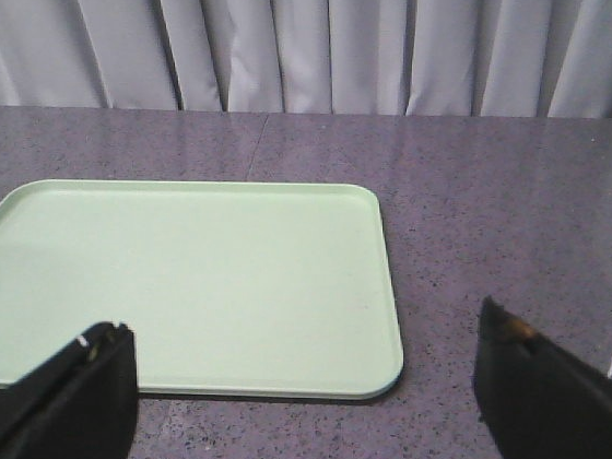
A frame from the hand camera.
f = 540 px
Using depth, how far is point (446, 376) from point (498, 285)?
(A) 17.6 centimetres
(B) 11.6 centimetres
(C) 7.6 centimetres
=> B
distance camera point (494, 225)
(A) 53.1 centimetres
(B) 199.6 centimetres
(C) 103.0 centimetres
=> A
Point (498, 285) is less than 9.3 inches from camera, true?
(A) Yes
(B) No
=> B
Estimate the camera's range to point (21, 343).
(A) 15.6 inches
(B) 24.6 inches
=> A
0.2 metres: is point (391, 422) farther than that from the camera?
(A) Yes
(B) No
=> A
